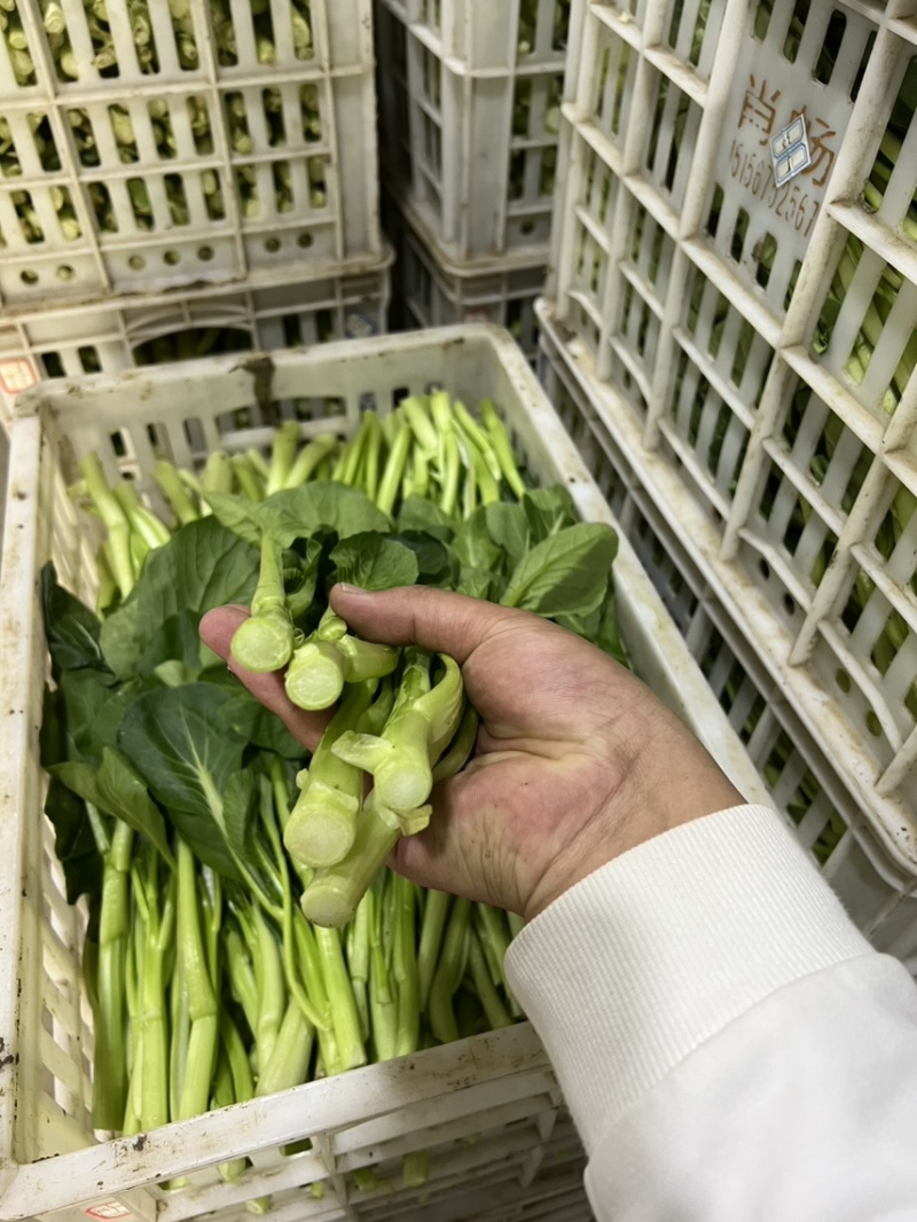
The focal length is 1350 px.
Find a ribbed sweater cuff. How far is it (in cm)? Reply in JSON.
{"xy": [671, 952], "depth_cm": 35.3}
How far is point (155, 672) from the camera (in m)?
0.527
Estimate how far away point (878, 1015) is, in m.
0.335
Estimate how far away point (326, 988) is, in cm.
48.1
